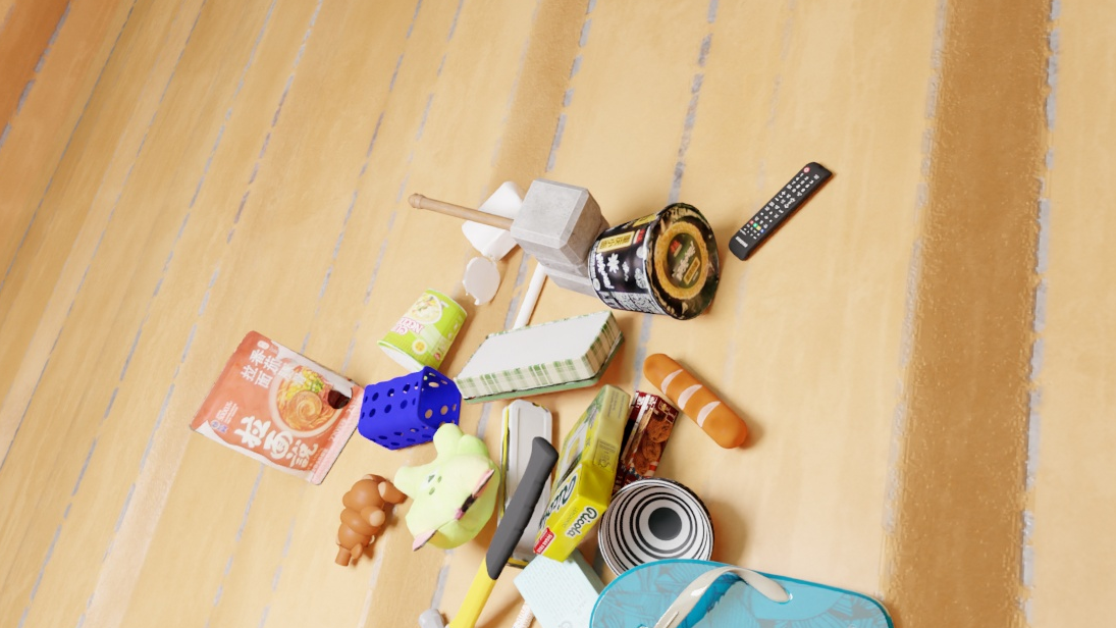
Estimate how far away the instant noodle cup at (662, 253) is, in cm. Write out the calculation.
Edge pixels: (587, 261), (719, 261)
Actual size across the view ≈ 15.9 cm
Size in pixels = 719 - 587 = 132 px
Focal length ≈ 940 px
Distance = focal length * actual size / size in pixels = 940 * 15.9 / 132 = 113.2 cm
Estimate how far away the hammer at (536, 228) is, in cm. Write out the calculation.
Edge pixels: (411, 195), (593, 292)
Actual size across the view ≈ 27.6 cm
Size in pixels = sqrt((593 - 411)^2 + (292 - 195)^2) = 206 px
Distance = focal length * actual size / size in pixels = 940 * 27.6 / 206 = 125.9 cm
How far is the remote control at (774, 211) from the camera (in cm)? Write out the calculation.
Edge pixels: (732, 254), (823, 165)
Actual size across the view ≈ 15.2 cm
Size in pixels = sqrt((823 - 732)^2 + (254 - 165)^2) = 127 px
Distance = focal length * actual size / size in pixels = 940 * 15.2 / 127 = 112.5 cm
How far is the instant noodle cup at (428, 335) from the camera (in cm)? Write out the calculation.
Edge pixels: (455, 301), (400, 365)
Actual size across the view ≈ 12.1 cm
Size in pixels = sqrt((455 - 400)^2 + (365 - 301)^2) = 84 px
Distance = focal length * actual size / size in pixels = 940 * 12.1 / 84 = 135.4 cm
